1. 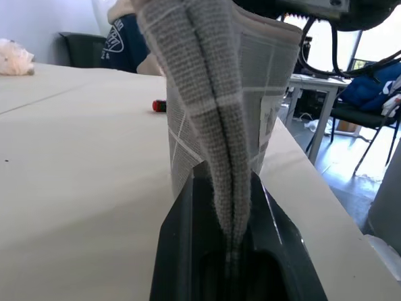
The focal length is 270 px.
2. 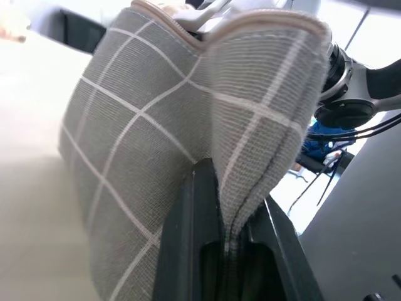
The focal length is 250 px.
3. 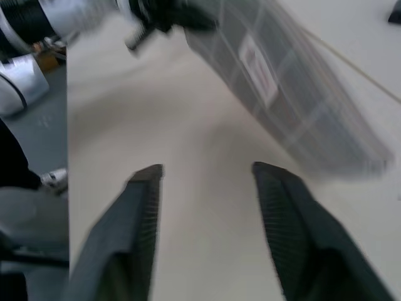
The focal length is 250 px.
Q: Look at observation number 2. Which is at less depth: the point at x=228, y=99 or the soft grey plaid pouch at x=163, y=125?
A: point at x=228, y=99
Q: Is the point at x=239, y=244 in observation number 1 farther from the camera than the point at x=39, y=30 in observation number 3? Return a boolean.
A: False
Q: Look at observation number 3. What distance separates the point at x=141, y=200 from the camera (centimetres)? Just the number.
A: 6.8
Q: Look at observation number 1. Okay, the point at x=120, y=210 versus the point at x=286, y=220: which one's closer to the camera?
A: point at x=286, y=220
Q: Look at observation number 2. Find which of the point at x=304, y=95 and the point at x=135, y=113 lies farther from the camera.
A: point at x=135, y=113
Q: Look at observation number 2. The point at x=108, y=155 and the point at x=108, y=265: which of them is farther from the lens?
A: point at x=108, y=155
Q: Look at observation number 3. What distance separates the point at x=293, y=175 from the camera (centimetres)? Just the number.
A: 8.3
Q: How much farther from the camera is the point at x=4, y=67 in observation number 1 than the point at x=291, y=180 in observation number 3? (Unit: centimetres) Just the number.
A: 52.3
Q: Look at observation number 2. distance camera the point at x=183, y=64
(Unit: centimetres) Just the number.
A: 12.1
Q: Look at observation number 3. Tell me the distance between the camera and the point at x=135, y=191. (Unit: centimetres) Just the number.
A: 7.1
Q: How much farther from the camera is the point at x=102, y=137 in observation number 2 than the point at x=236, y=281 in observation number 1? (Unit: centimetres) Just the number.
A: 6.2
